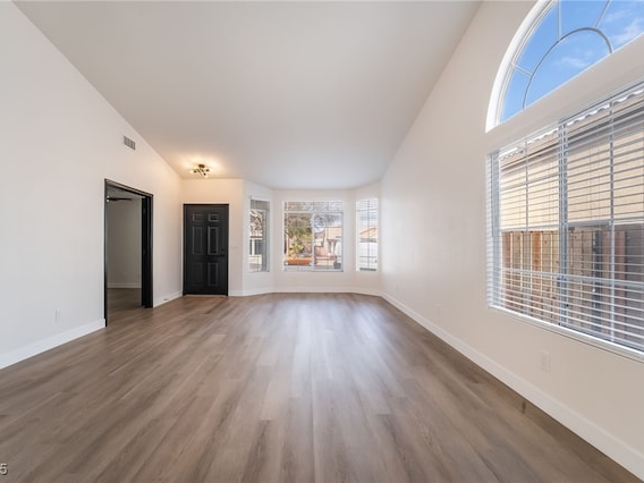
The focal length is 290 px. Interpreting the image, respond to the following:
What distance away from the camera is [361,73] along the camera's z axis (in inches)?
142

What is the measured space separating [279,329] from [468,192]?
2860 mm

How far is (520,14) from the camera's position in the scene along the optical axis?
93.0 inches

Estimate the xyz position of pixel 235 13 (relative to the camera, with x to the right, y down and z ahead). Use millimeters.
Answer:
(-885, -2308, 2896)

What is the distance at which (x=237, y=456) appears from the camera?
1539 mm

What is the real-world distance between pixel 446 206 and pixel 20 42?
486 cm

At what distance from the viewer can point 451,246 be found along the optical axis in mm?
3439

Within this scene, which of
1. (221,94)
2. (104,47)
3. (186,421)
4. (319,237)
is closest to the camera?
(186,421)

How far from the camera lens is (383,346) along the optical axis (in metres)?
3.37

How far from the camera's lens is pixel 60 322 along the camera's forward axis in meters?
3.25

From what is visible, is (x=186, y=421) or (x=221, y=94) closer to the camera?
(x=186, y=421)

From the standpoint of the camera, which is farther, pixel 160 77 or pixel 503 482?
pixel 160 77

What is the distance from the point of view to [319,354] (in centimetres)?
307

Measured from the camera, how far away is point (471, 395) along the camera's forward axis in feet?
7.53

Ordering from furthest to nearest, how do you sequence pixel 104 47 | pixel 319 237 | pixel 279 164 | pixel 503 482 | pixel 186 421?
pixel 319 237 > pixel 279 164 > pixel 104 47 > pixel 186 421 > pixel 503 482

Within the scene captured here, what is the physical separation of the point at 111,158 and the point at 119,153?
22 cm

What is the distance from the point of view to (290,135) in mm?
4899

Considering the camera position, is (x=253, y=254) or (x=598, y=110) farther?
(x=253, y=254)

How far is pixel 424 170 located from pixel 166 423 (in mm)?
4053

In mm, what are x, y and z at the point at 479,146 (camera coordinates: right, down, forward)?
(1498, -910, 2891)

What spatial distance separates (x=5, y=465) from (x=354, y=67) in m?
4.37

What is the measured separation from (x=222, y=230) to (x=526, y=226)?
5.76 meters

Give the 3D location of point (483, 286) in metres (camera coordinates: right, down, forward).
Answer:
(1.51, 0.42, 2.84)
